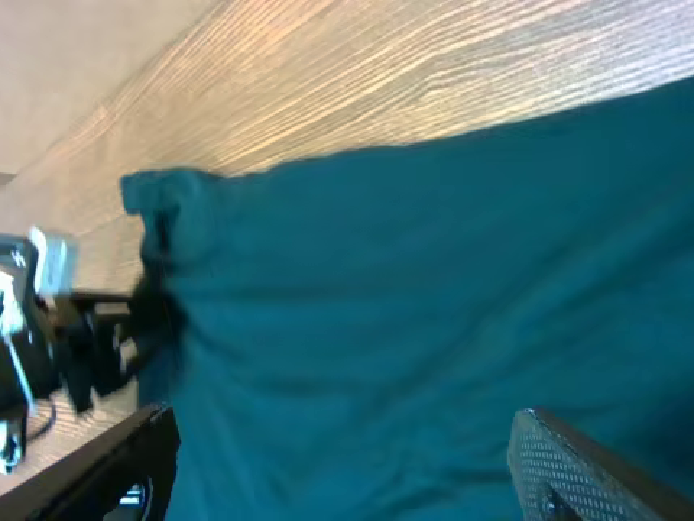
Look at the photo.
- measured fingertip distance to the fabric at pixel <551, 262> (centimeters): 15.8
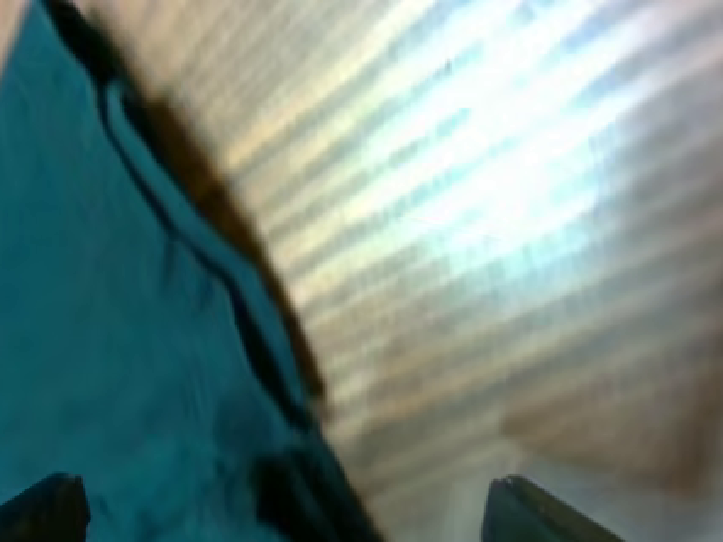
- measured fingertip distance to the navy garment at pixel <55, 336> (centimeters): 10.7
